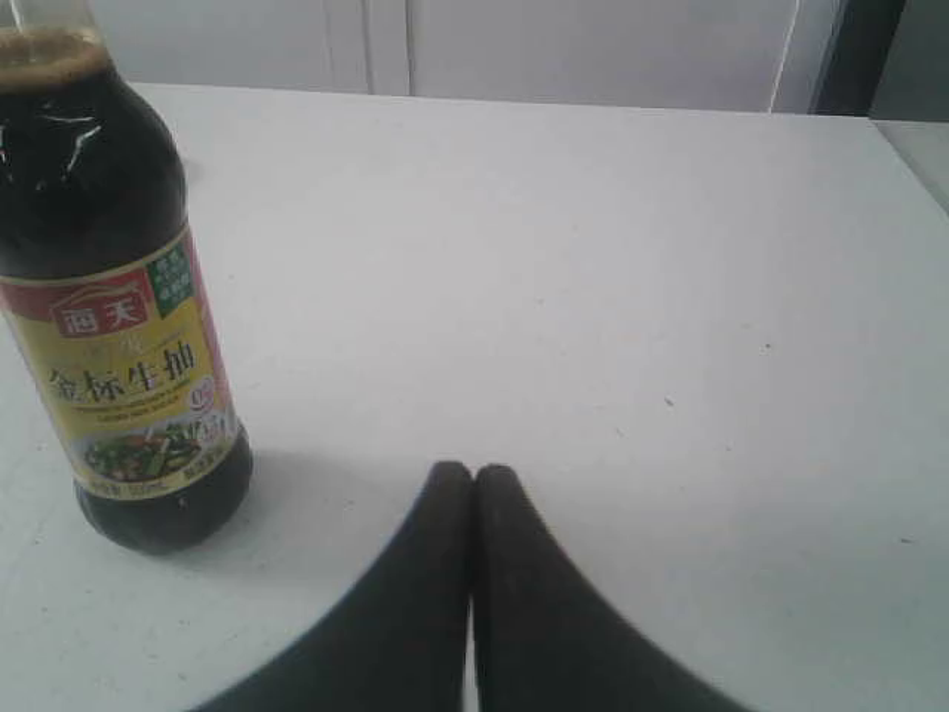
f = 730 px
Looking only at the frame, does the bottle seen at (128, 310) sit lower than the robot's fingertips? Nope.
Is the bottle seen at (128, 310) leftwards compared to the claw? Yep.
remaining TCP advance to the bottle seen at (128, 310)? Roughly 11.2 cm.
